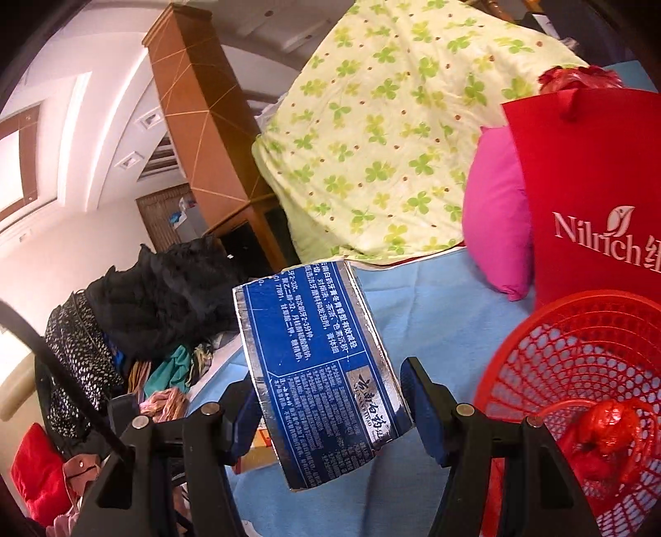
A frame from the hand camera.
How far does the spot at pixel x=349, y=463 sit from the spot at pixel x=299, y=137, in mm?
1287 mm
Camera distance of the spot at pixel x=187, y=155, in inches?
43.3 in
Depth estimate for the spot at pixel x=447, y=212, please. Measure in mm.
845 mm
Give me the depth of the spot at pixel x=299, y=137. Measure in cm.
106.2 cm
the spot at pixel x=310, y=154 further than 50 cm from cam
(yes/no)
yes
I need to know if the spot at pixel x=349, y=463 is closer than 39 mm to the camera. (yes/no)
no
